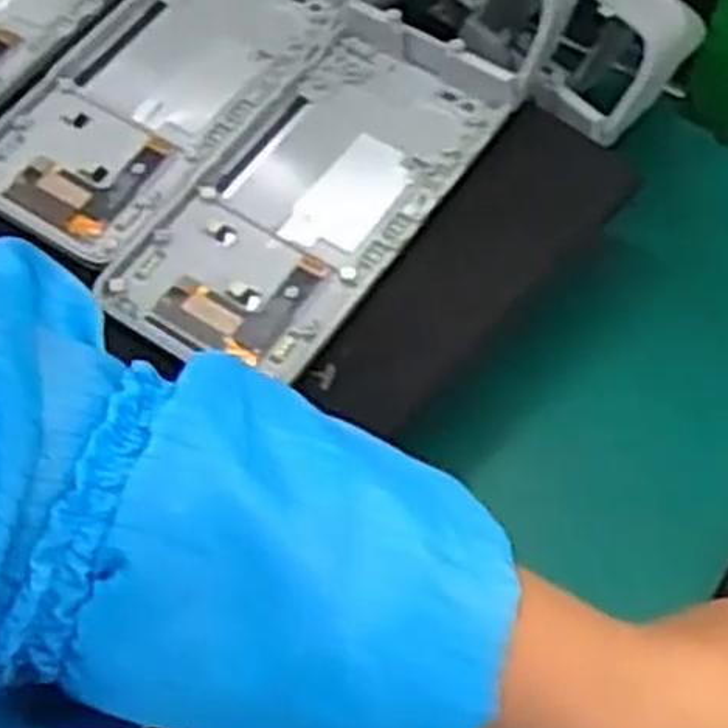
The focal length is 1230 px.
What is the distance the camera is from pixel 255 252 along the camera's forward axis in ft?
1.438

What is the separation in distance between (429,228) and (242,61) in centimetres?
10.8

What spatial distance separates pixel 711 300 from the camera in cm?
49.5

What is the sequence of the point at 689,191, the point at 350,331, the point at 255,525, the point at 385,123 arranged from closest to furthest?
the point at 255,525
the point at 350,331
the point at 385,123
the point at 689,191

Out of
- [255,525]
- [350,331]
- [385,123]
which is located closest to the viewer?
[255,525]

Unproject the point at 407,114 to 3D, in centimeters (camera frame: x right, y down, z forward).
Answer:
(1.7, -9.6, 47.0)

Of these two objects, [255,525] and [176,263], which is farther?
[176,263]

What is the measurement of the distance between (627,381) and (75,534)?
0.894 feet

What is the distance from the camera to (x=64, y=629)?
0.936 ft

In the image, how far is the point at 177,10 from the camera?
50.2 cm

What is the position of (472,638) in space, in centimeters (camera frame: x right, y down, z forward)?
(2.5, 6.4, 29.4)

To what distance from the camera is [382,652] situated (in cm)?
28.6

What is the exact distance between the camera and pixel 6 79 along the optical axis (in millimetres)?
478

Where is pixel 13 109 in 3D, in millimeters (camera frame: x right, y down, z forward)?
(-137, -99, 470)

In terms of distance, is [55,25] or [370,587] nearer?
[370,587]

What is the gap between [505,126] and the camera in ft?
1.546

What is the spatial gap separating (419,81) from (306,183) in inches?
2.54

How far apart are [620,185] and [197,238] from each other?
0.155 meters

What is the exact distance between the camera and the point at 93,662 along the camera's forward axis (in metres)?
0.288

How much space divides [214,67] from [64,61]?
0.060 m

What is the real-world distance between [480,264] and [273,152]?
0.300 feet

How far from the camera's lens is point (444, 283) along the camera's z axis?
1.420 feet
